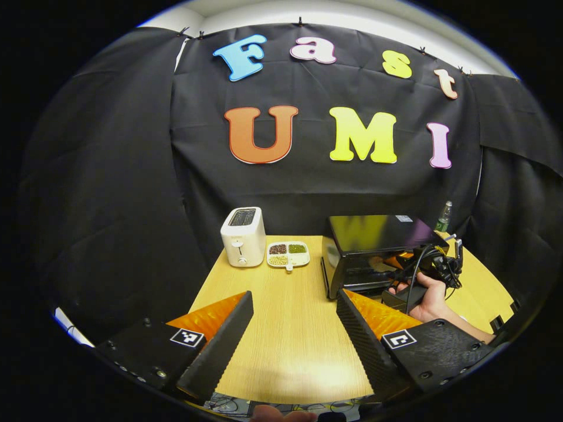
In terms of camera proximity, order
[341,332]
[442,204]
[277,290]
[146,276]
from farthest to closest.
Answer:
[442,204] > [146,276] > [277,290] > [341,332]

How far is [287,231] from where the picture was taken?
88.5 cm

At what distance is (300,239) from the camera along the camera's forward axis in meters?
0.775

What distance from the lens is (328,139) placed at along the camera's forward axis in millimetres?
730

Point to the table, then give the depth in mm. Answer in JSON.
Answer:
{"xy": [291, 345], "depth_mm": 317}

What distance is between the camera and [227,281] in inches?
20.59

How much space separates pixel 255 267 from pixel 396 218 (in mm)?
495

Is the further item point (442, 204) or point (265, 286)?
point (442, 204)

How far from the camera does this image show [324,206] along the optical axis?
32.78 inches

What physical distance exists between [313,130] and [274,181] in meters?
0.301

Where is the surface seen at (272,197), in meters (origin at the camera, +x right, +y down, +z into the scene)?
(-0.041, -0.066, 0.825)

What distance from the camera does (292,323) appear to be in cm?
38.0

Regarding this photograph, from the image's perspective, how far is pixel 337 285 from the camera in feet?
1.368

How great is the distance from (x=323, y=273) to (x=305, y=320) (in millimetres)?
197

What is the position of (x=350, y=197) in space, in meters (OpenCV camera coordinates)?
(0.315, -0.070, 0.811)

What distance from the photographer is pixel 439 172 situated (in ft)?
2.333

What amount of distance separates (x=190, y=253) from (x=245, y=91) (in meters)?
0.882

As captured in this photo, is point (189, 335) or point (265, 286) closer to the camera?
point (189, 335)
